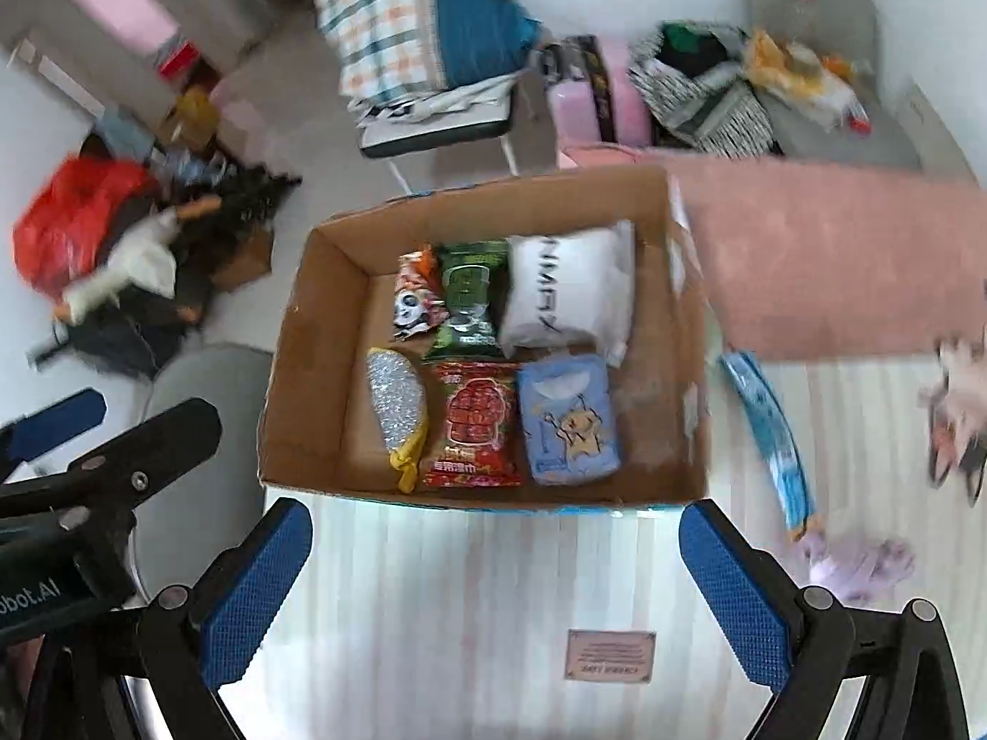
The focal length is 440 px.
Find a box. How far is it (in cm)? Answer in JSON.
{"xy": [320, 440], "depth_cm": 39.7}
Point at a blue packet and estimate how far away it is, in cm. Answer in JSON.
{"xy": [563, 395], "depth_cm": 34.5}
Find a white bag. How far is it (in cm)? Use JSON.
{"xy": [571, 284], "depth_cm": 33.9}
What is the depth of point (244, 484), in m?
0.47
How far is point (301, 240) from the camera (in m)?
1.62
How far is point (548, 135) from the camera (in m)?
1.40
